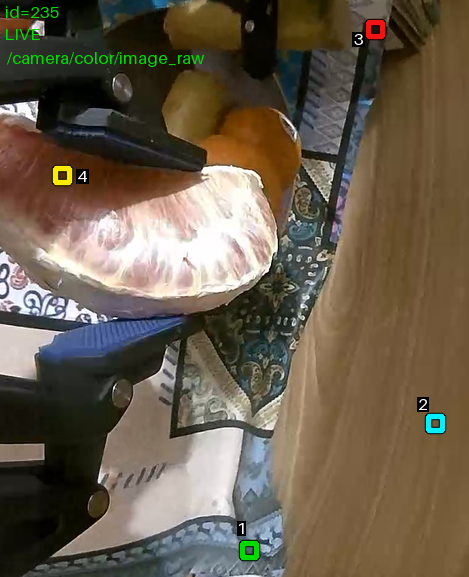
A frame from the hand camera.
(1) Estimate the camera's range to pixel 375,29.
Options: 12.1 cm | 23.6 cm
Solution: 23.6 cm
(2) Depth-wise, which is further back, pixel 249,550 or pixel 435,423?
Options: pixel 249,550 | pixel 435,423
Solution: pixel 249,550
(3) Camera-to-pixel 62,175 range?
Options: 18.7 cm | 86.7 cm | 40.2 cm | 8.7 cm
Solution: 8.7 cm
